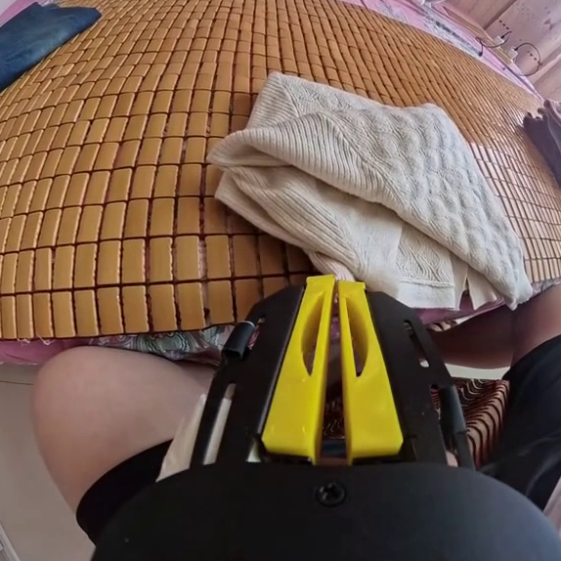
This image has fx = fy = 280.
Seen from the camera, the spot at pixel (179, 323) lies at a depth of 9.2 inches.
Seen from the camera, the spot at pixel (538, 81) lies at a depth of 38.5 inches.
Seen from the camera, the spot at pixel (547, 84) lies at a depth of 36.6 inches.
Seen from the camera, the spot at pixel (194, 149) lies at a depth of 10.9 inches.
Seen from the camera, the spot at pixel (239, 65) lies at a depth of 13.2 inches.
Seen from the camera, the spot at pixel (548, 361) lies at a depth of 10.1 inches.
